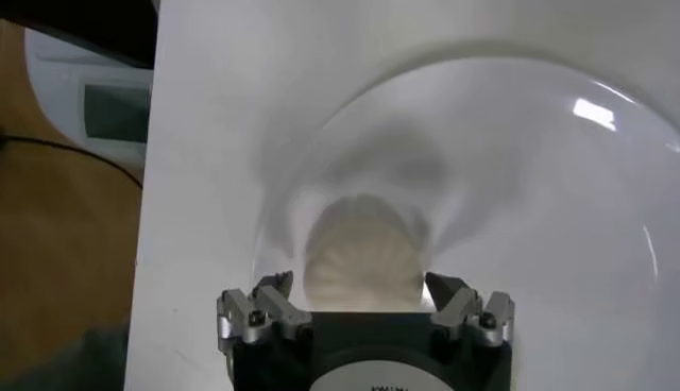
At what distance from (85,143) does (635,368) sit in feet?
3.423

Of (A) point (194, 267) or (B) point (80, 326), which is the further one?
(B) point (80, 326)

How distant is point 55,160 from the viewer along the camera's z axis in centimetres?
103.5

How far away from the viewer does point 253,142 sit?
0.879 ft

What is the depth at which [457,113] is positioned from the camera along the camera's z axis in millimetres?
238

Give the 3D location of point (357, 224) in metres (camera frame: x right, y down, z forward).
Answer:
(0.009, 0.016, 0.232)

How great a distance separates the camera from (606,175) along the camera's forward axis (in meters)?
0.236

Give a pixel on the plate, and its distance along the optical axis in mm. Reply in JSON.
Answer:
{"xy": [554, 214], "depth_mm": 244}

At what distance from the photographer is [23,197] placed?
3.438 ft

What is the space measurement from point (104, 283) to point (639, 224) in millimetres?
1241

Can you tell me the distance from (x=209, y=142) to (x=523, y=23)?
0.247 metres

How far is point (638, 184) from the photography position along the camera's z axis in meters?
0.232

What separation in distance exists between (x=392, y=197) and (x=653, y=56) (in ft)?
0.678

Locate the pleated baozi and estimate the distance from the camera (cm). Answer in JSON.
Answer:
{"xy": [363, 250], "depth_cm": 21.4}

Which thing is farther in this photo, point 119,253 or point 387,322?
point 119,253

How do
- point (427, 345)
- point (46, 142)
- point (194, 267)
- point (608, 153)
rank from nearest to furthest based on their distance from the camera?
point (427, 345) < point (608, 153) < point (194, 267) < point (46, 142)

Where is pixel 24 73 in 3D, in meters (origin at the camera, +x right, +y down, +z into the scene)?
(-0.911, -0.359, 0.999)

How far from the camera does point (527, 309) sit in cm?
24.9

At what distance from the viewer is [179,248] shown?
27.3 cm
